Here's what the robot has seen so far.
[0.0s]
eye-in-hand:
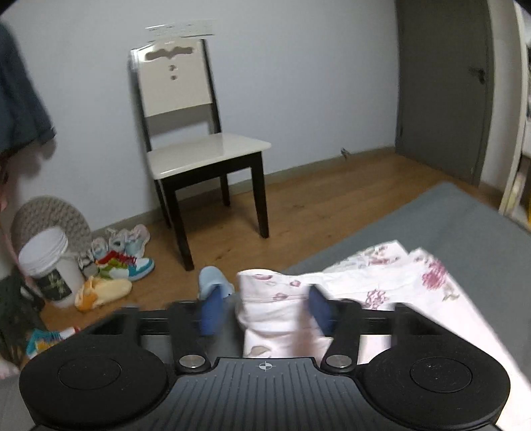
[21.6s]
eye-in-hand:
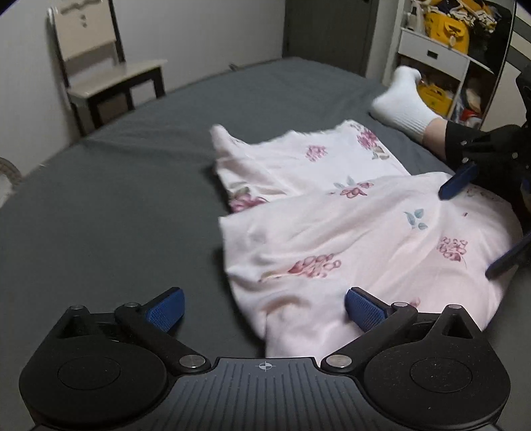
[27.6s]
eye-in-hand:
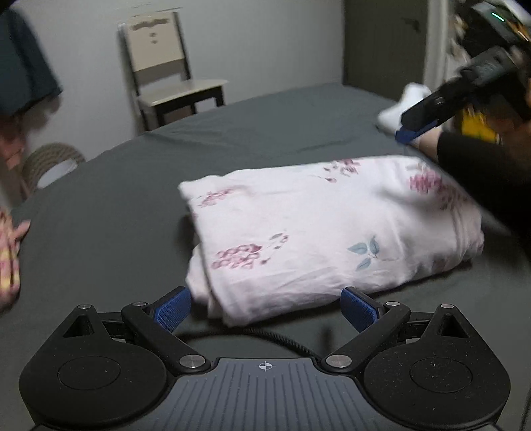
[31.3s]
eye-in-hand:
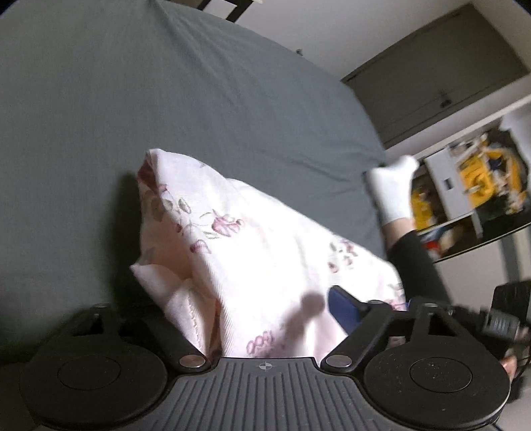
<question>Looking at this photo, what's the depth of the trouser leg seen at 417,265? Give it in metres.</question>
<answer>0.32</answer>
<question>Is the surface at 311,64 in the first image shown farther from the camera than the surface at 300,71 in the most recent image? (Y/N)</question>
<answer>Y</answer>
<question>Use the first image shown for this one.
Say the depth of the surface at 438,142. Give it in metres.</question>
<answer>1.66</answer>
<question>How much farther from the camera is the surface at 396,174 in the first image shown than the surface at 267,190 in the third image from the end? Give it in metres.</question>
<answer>1.44</answer>
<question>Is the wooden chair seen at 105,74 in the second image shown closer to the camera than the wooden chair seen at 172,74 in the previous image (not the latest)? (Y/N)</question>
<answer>Y</answer>
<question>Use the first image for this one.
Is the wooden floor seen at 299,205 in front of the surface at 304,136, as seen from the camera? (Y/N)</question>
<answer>Y</answer>
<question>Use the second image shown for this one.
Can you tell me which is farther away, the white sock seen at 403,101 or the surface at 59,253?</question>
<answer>white sock seen at 403,101</answer>
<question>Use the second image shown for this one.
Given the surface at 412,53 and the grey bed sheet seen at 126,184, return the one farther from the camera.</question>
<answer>surface at 412,53</answer>
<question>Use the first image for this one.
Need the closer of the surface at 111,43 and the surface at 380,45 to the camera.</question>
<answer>surface at 111,43</answer>
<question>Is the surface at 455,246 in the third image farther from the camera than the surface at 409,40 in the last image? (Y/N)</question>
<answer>N</answer>
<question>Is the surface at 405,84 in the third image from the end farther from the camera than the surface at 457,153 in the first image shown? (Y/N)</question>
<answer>N</answer>
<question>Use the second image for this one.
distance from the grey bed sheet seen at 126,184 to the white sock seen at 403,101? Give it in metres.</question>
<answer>0.42</answer>
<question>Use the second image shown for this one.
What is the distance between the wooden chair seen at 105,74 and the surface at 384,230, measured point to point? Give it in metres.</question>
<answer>1.21</answer>
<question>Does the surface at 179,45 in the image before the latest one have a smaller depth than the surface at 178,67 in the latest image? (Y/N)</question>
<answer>N</answer>
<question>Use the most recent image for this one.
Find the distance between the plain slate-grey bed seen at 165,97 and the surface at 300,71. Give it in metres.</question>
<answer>0.36</answer>
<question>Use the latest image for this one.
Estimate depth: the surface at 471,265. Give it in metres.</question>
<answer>1.25</answer>
